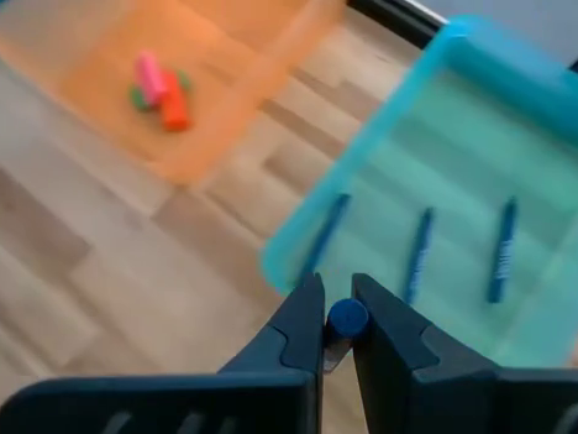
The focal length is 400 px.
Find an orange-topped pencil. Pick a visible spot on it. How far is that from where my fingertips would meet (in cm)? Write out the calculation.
Where the fingertips would meet: pixel (342, 291), depth ~ 10.9 cm
Orange-topped pencil: pixel (175, 119), depth ~ 33.9 cm
Forward = object depth - fingertip depth = 33.9 - 10.9 = 23.0 cm
Right of the fingertips ~ -11.9 cm
Down from the fingertips ~ -10.7 cm
Straight-line distance = sqrt(forward**2 + right**2 + down**2) = sqrt(23.0**2 + (-11.9)**2 + (-10.7)**2) = 28.0 cm
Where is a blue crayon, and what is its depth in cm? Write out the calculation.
Position in the image: (502, 263)
Edge pixels: (495, 302), (514, 198)
Size in the image = sqrt((514 - 495)**2 + (302 - 198)**2) = 106 px
Real size ~ 8.9 cm
Distance from the camera = focal length * real size / size in the image = 400 * 8.9 / 106 = 33.6 cm
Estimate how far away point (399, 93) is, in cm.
30.5
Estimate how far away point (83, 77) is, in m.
0.363
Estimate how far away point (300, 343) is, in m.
0.068
